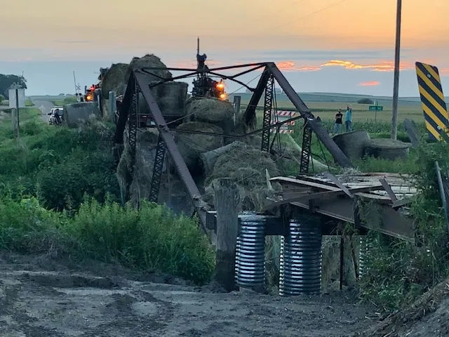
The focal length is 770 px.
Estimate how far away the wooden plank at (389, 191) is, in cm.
785.5
